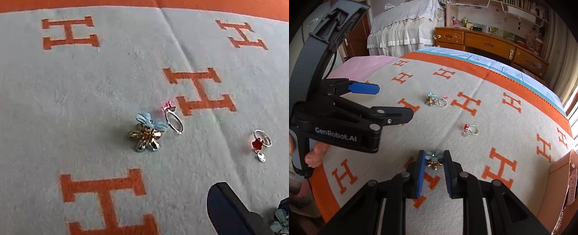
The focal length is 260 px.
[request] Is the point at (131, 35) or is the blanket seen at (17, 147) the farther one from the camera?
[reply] the point at (131, 35)
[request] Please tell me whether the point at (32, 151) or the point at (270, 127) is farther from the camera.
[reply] the point at (270, 127)
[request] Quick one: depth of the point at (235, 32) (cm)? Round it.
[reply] around 25 cm
